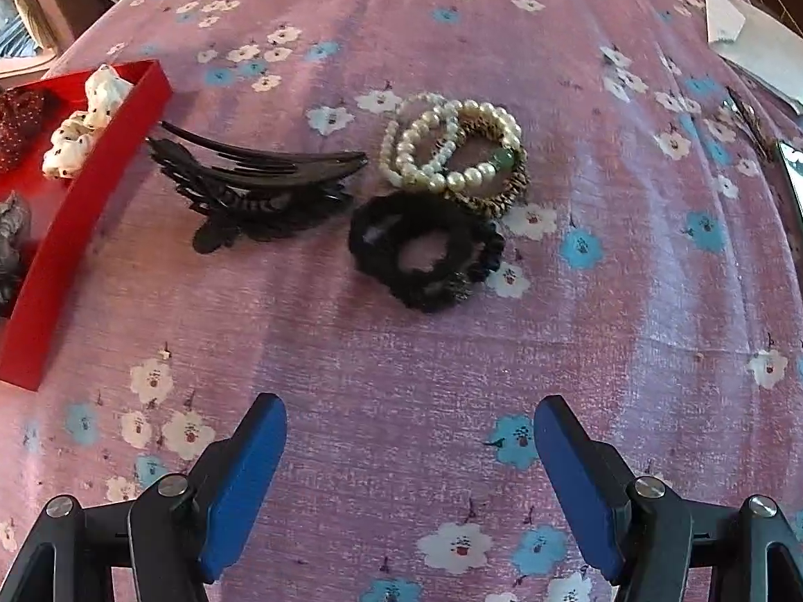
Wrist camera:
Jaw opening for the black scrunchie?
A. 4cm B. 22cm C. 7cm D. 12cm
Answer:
C.
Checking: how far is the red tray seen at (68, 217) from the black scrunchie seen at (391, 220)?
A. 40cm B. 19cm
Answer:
B.
